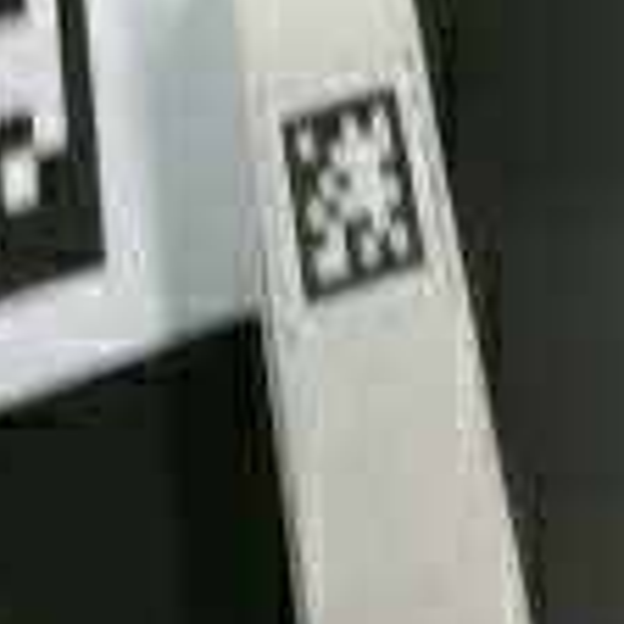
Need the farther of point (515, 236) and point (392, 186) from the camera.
Point (515, 236)
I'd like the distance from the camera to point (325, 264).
5.4 in
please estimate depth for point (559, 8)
7.4 in
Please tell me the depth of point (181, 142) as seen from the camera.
7.0 in
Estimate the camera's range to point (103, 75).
7.2 in
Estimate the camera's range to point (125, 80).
7.1 in
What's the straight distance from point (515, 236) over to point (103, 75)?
3.4 in
